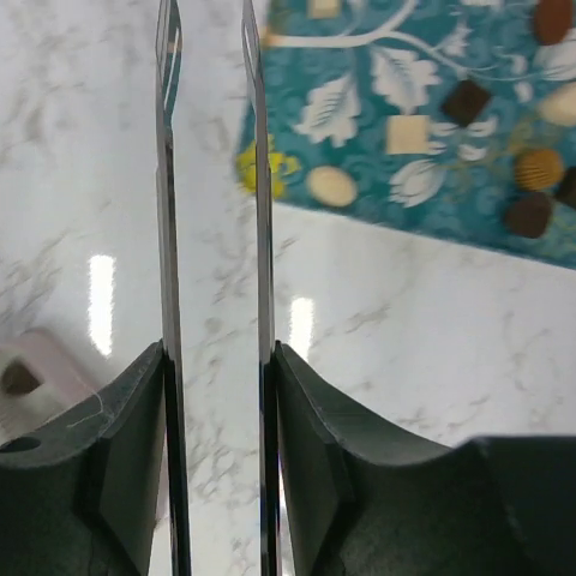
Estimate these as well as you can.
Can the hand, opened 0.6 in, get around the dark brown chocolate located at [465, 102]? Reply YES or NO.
NO
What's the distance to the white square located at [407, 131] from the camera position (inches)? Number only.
13.5
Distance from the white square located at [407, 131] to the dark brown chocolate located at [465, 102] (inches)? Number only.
1.8
